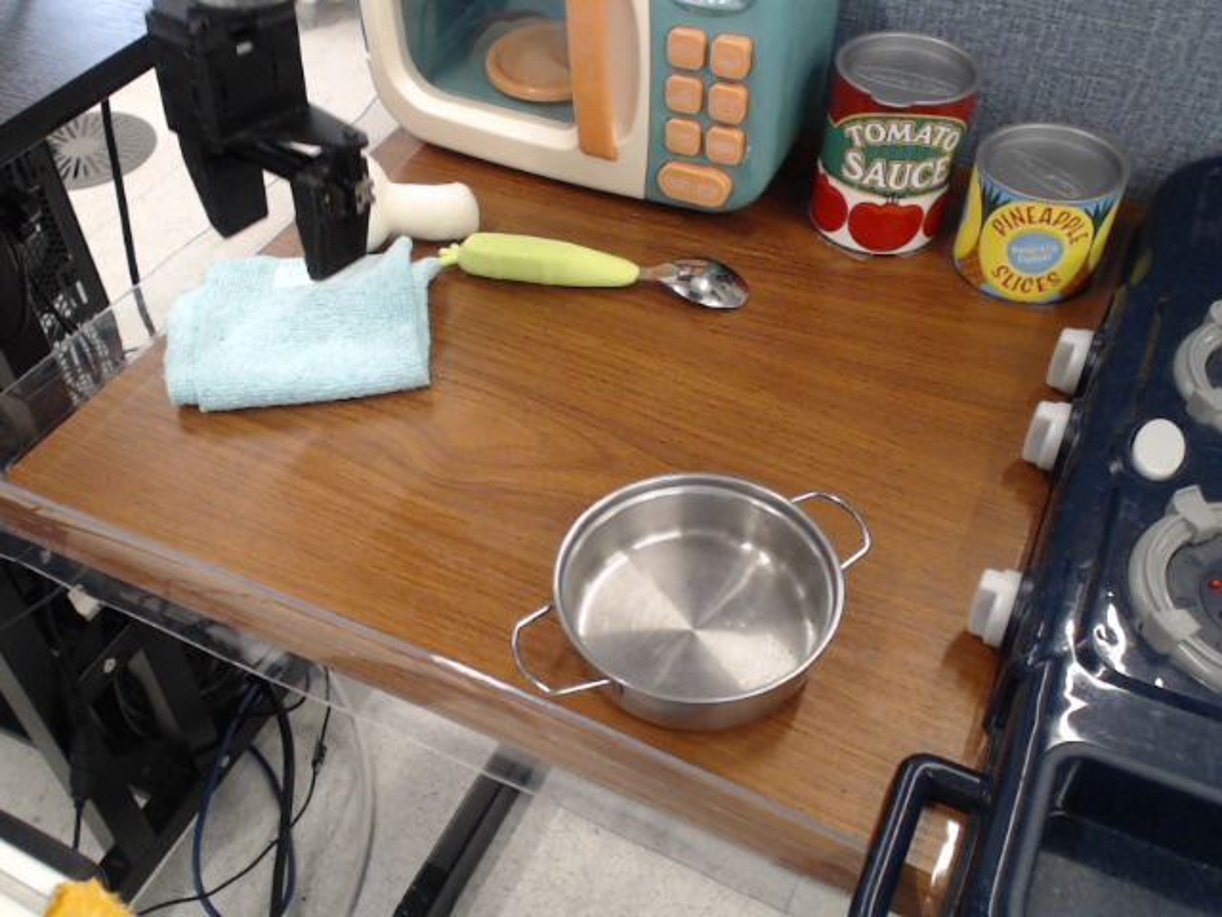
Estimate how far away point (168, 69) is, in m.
0.416
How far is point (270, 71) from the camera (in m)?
0.429
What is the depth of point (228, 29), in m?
0.406
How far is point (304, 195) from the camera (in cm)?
44.5
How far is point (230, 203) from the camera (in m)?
0.494
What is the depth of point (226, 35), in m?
0.406
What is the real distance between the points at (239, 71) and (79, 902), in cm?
28.5
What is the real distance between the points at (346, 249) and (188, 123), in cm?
7.9
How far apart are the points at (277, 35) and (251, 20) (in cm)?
1.4
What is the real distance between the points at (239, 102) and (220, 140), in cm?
1.6
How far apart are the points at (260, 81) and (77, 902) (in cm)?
29.0
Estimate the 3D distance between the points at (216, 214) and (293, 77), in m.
0.080
